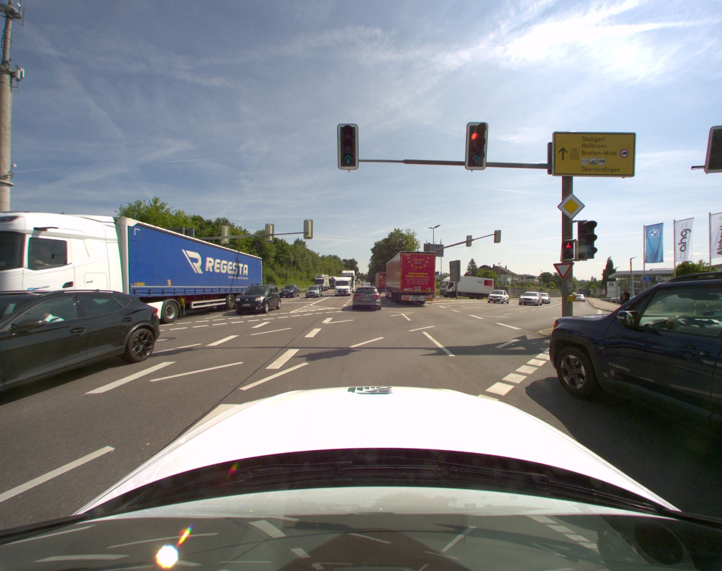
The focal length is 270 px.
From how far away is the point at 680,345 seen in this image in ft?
8.17

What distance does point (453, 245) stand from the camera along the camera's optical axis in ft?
87.9

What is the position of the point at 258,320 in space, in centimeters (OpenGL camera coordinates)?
(-474, -160, -1190)

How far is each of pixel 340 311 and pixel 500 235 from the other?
15.4 meters

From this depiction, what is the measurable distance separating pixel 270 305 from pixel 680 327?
16007mm

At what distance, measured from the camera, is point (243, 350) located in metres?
6.45

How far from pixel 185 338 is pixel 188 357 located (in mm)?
2762

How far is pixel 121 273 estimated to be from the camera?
31.2 feet

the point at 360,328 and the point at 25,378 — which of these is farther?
the point at 360,328

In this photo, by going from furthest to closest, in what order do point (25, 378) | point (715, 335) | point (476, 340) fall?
point (476, 340) → point (25, 378) → point (715, 335)

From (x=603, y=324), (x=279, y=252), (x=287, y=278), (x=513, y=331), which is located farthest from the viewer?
(x=279, y=252)

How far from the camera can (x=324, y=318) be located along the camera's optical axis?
11.9m

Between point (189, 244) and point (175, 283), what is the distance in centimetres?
219

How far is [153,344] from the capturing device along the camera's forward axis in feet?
20.0

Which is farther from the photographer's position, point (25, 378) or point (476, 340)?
point (476, 340)

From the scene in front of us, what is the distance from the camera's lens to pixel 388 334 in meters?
8.19

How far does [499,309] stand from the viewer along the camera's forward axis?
18.3m

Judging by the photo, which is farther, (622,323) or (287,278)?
(287,278)

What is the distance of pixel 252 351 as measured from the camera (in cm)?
633

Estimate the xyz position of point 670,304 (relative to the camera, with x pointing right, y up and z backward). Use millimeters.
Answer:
(3001, -195, -2661)

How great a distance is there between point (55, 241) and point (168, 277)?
14.4ft

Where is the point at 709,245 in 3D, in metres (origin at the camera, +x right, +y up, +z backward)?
(28.10, 3.09, -22.11)

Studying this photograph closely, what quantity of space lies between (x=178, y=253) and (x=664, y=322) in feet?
50.1
